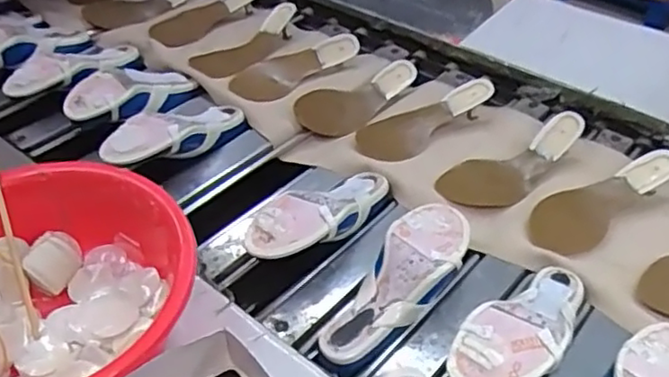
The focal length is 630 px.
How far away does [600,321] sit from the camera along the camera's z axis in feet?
2.302

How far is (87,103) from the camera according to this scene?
0.928 metres

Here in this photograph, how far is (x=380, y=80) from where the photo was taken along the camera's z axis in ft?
3.468

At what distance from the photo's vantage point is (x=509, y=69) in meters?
1.057

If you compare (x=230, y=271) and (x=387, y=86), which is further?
(x=387, y=86)

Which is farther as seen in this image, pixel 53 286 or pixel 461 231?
pixel 461 231

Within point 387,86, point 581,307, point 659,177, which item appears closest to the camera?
point 581,307

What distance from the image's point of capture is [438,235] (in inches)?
27.88

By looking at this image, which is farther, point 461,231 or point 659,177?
point 659,177

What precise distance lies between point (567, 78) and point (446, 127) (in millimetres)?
247

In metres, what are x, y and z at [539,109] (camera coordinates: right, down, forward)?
(0.322, -0.124, 1.012)

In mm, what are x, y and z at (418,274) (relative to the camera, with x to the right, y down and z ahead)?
(89, 92, 668)

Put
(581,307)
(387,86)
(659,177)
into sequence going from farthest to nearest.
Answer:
(387,86) > (659,177) > (581,307)

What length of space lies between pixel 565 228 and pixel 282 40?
0.635 m

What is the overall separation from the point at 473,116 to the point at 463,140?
0.090 metres

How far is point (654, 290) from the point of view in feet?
2.405

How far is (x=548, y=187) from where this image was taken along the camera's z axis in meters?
0.861

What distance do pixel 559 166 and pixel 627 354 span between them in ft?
1.178

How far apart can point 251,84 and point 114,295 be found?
0.495 metres

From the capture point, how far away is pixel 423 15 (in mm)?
1233

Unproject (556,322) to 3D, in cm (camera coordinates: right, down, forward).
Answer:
(21.5, 13.1, 61.7)

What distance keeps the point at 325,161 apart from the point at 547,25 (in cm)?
50.9

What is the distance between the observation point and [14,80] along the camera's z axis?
3.190 feet
